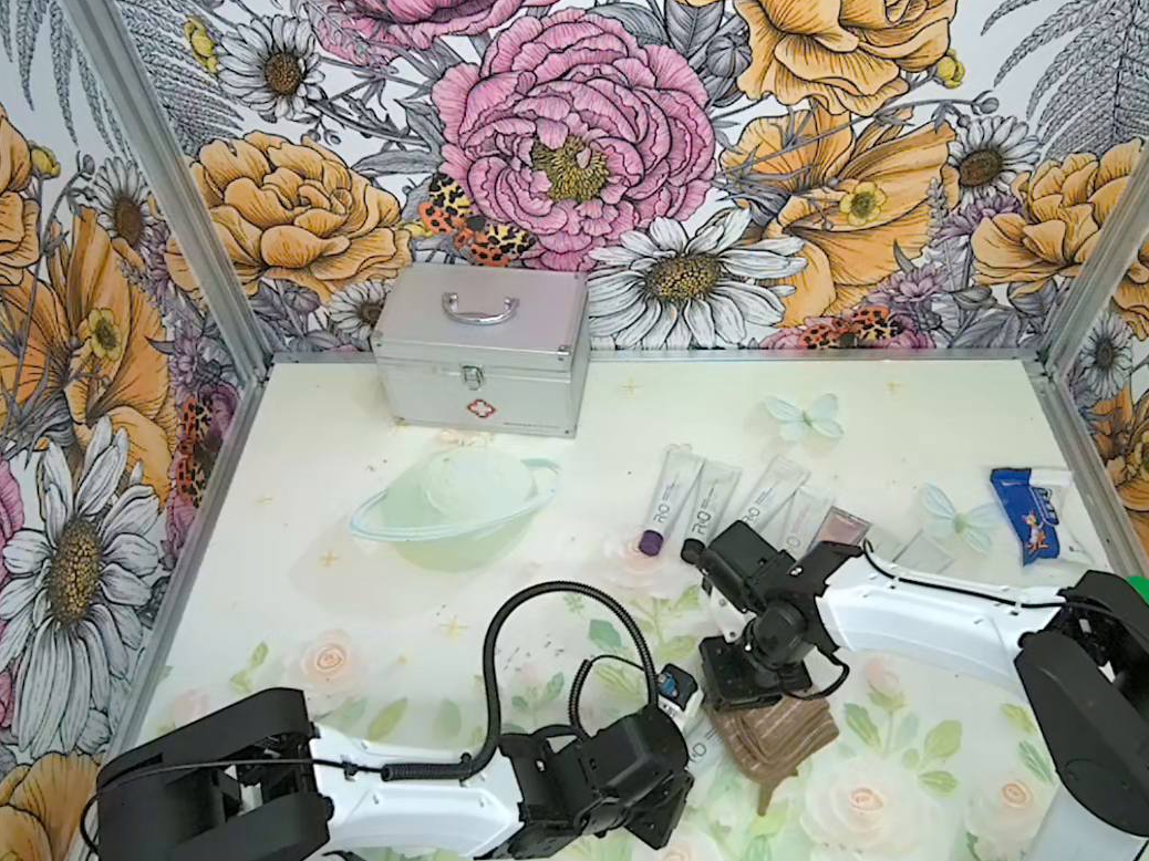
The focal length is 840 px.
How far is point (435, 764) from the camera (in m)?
0.552
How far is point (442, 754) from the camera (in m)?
0.568
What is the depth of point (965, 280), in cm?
117.7
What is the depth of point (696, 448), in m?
1.135
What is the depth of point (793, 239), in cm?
112.1
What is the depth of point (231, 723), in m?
0.475
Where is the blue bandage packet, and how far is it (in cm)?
(1028, 508), 103.0 cm
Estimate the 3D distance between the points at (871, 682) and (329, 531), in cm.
66.8
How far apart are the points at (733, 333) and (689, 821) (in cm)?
69.1
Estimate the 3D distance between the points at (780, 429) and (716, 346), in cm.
19.2
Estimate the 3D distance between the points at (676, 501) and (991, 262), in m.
0.553
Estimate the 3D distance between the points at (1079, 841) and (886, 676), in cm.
35.2
